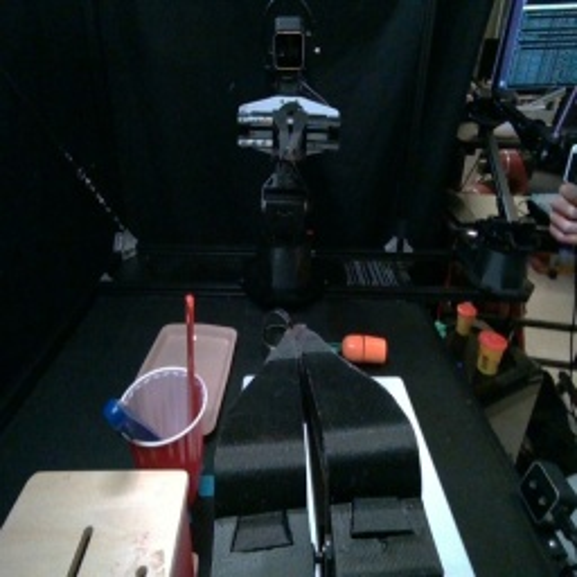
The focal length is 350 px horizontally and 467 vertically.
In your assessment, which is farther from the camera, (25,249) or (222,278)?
(222,278)

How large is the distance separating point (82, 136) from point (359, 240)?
669 mm

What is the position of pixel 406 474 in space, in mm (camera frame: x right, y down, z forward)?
(24, 28, 71)

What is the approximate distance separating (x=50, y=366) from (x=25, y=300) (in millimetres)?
90

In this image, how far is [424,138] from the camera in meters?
0.84

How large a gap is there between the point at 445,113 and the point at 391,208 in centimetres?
20.2

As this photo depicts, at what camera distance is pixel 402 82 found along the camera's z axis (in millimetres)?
800

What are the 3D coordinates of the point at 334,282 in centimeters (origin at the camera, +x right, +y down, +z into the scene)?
(10.3, -1.4, 81.1)

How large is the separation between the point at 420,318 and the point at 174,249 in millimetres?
601

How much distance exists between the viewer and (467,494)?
439 millimetres

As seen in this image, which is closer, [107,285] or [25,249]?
[25,249]

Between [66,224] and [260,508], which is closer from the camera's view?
[260,508]

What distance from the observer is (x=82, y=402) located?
1.755ft

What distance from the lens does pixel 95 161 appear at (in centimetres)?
79.5

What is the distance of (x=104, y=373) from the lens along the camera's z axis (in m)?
0.58

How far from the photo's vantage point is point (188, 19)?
2.578 feet

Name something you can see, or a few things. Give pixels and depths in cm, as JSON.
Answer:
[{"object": "carrot", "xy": [361, 345], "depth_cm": 60.0}]

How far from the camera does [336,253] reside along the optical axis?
2.947ft
